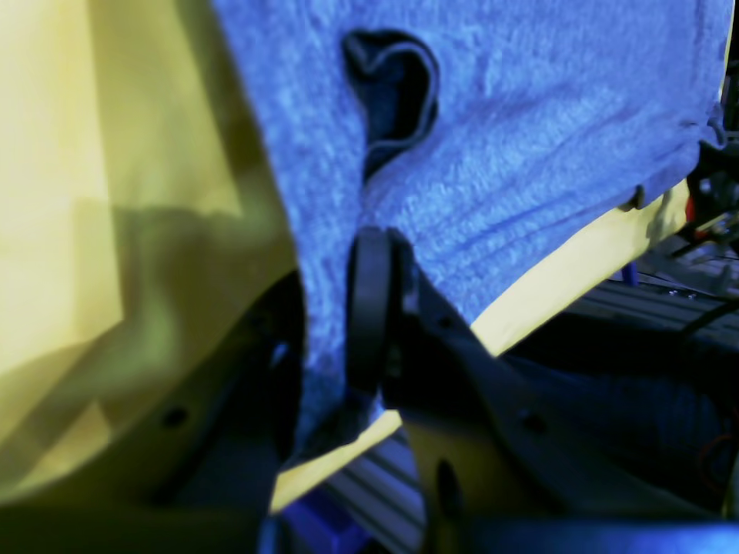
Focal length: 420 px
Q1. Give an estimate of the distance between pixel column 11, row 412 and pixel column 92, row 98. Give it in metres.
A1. ~0.074 metres

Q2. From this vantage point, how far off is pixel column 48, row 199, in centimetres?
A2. ~8.8 centimetres

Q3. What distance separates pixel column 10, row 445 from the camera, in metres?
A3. ~0.096 metres

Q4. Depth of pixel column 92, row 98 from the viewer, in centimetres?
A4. ~8.9 centimetres

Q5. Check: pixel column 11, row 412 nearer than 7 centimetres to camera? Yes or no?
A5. no

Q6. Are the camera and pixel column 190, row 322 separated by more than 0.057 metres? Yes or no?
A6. yes

